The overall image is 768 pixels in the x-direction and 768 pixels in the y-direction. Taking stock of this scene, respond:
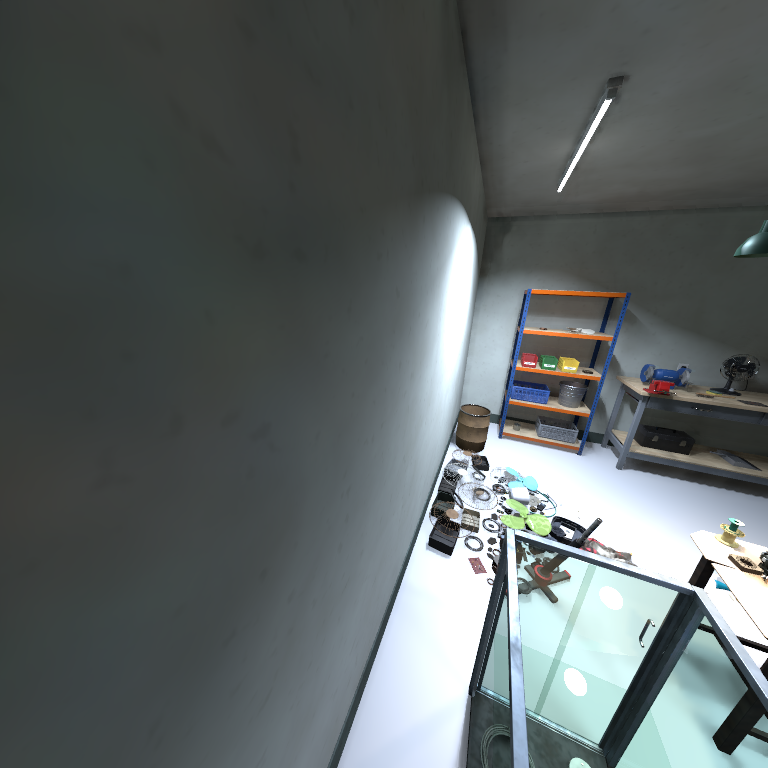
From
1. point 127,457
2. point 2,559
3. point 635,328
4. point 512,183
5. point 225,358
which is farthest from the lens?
point 635,328

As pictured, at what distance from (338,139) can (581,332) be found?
136.65 inches

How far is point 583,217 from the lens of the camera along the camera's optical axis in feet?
9.795

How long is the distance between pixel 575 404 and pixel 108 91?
3849 mm

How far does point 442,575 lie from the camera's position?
5.729 feet

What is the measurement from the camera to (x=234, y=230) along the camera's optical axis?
0.312 metres

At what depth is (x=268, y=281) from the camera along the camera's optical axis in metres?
0.369

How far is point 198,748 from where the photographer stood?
385 millimetres

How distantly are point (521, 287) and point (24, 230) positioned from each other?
3874mm

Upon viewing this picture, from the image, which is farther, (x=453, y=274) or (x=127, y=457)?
(x=453, y=274)

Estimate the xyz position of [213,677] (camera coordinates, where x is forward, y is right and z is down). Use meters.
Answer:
(0.390, -0.240, 0.414)

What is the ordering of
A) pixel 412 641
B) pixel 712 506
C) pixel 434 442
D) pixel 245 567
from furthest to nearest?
pixel 712 506
pixel 434 442
pixel 412 641
pixel 245 567

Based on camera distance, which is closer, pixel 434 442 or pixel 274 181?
pixel 274 181

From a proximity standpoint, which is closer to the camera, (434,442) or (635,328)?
(434,442)

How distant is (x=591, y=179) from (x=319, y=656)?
128.33 inches

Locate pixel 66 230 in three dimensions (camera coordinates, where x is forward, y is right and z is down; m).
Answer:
(0.194, -0.223, -0.108)

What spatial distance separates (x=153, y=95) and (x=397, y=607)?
2014 mm

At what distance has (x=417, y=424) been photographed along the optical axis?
141.6cm

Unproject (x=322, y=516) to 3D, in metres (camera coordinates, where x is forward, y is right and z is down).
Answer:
(0.616, -0.137, 0.295)

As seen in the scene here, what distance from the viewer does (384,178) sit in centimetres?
63.5

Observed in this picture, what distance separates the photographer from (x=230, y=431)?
350 mm

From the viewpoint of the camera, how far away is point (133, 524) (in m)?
0.264

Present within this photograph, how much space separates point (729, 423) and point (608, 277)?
80.41 inches
